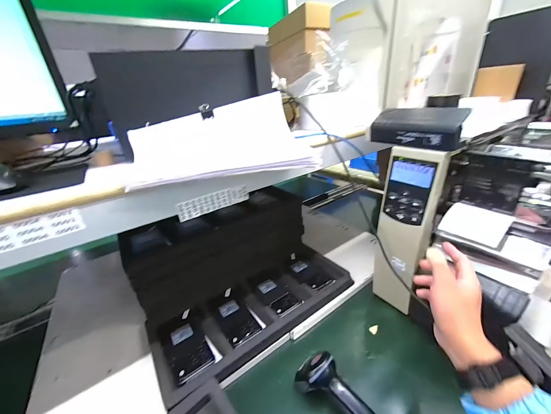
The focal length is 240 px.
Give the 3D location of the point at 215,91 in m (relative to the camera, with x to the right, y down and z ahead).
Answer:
(-0.140, -0.270, 0.551)

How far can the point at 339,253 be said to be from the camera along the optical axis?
0.744m

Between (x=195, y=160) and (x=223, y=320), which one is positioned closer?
(x=195, y=160)

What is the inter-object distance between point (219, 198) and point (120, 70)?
27.1 cm

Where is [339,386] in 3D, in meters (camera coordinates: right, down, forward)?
(0.105, 0.296, 0.390)

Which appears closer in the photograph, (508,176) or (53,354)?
(508,176)

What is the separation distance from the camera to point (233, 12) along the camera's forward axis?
2052 millimetres

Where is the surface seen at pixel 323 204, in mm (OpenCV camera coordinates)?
(242, -15, 1196)

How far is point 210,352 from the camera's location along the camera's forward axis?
479 millimetres

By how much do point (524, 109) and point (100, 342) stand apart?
1.141 metres

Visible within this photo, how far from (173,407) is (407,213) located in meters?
0.529

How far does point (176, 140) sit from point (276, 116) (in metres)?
0.199

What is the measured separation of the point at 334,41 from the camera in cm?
77.8

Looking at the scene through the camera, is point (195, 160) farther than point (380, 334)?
No

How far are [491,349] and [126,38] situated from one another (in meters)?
1.833

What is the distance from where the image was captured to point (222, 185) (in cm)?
38.9

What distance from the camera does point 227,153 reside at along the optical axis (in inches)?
18.68

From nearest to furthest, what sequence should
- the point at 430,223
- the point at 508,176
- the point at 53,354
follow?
1. the point at 508,176
2. the point at 430,223
3. the point at 53,354

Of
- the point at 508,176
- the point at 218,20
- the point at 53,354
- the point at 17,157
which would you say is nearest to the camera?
the point at 508,176

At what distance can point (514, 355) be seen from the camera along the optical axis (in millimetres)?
278

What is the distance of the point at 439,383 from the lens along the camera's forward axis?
436 millimetres

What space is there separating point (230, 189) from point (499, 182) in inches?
17.75

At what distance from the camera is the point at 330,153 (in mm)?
496
